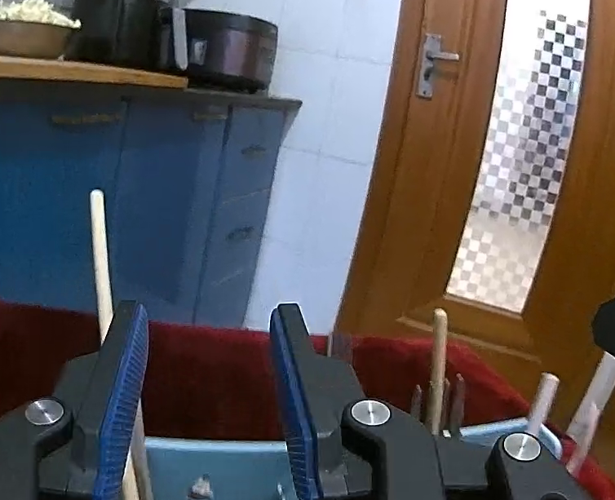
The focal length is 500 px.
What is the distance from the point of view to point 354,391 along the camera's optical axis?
92mm

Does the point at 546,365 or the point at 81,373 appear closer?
the point at 81,373

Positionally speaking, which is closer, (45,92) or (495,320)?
(45,92)

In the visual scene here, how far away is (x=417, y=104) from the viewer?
1.361 metres

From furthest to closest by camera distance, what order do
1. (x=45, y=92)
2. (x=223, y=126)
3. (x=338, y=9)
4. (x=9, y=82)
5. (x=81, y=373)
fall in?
(x=338, y=9)
(x=223, y=126)
(x=45, y=92)
(x=9, y=82)
(x=81, y=373)

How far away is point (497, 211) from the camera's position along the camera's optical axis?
137.8 centimetres

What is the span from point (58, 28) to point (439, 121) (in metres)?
1.014

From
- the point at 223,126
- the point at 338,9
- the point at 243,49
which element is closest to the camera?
the point at 223,126

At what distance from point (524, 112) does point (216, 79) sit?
855 mm

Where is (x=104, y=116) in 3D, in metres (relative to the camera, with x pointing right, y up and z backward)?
(-0.307, 0.202, -0.705)

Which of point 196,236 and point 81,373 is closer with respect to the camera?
point 81,373

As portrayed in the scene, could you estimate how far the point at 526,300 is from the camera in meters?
1.398

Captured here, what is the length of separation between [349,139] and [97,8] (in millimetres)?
792

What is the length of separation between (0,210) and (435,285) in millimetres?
1206

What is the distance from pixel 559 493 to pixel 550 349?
153.5 centimetres

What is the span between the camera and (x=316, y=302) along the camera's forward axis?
5.238 ft

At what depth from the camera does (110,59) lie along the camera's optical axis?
950 mm

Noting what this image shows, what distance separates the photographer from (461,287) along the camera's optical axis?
1466mm

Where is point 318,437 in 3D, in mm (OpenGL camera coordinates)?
(3, -30, -78)

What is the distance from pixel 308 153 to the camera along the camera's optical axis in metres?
1.491

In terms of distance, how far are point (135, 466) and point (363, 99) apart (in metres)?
1.367

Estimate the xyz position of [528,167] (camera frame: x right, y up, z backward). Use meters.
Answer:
(0.635, 0.211, -1.320)

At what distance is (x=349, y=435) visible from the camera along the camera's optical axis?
8.1 cm
